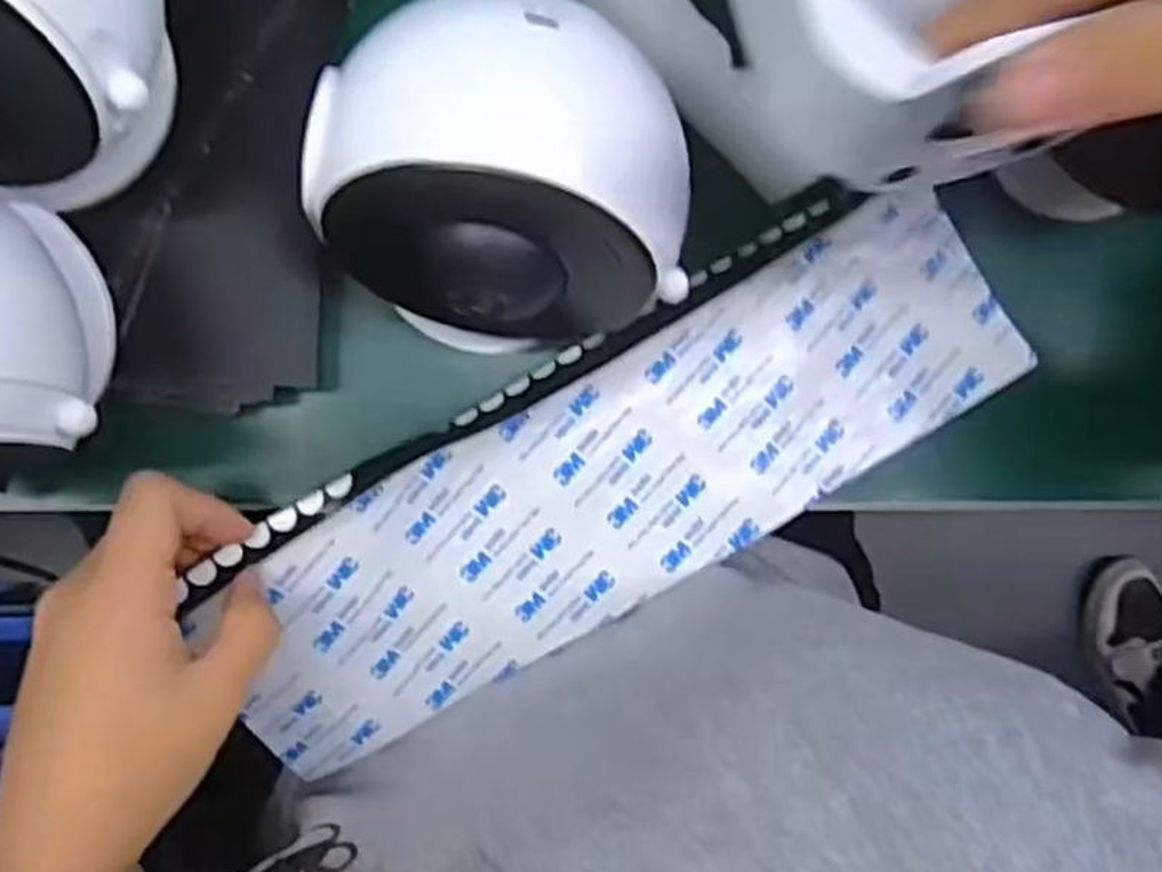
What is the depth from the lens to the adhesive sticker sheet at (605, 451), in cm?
37.5
